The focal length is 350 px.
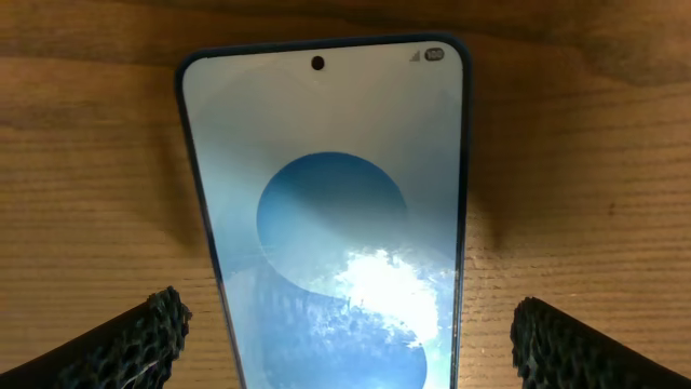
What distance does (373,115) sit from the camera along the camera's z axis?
9.1cm

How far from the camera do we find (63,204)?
4.26 inches

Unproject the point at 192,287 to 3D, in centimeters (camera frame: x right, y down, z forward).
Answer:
(-5.2, 3.1, 11.7)

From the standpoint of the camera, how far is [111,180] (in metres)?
0.105

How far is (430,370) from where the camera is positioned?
4.62 inches

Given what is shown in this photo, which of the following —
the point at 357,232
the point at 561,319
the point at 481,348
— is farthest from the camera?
the point at 481,348

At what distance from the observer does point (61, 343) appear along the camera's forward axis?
127mm

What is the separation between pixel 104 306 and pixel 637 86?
17.9 cm

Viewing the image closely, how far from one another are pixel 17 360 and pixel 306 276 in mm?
118

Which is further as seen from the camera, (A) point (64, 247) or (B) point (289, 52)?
(A) point (64, 247)

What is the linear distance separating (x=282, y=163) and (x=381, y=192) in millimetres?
28

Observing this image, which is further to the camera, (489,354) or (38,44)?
(489,354)

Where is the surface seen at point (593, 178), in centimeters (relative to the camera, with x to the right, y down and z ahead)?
(7.2, -0.5, 10.3)

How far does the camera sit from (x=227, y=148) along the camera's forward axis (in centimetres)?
9.5

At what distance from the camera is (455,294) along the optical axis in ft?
0.356

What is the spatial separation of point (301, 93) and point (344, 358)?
85mm

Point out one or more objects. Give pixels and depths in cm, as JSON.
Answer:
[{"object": "phone", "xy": [346, 345], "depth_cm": 11.5}]

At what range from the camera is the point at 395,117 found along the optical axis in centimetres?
9.1
